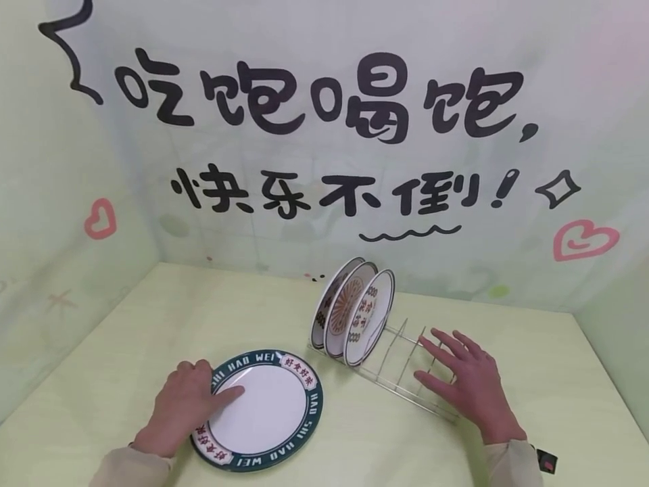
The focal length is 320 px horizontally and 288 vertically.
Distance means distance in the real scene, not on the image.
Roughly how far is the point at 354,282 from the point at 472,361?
0.248 metres

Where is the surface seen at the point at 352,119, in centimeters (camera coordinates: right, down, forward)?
(4.4, -21.0, 49.2)

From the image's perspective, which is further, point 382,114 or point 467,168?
point 467,168

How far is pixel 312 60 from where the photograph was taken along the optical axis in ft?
1.465

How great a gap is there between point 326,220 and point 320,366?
1.000 ft

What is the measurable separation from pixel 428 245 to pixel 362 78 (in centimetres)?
37.2

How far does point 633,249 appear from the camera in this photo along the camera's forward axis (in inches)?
21.17

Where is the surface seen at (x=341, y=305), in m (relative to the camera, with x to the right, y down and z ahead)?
(0.032, 0.123, 0.580)

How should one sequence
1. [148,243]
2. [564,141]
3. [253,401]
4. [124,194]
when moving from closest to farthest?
[564,141], [253,401], [124,194], [148,243]

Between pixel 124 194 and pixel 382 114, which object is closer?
pixel 382 114

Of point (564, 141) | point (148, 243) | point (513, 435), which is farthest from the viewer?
point (148, 243)

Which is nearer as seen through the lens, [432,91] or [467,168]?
[432,91]

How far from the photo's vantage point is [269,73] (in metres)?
0.464

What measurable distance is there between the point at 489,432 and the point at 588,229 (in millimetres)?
445

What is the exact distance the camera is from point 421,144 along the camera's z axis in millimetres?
499

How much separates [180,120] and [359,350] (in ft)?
1.710

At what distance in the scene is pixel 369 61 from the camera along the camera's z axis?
1.436 ft

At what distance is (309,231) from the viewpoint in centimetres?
67.1

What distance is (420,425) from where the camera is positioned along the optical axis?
50.6cm

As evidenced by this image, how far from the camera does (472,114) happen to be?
452mm

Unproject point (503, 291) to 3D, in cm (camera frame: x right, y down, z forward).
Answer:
(41.3, 12.3, 70.2)

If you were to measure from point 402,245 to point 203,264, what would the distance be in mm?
475

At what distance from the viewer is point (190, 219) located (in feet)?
2.332
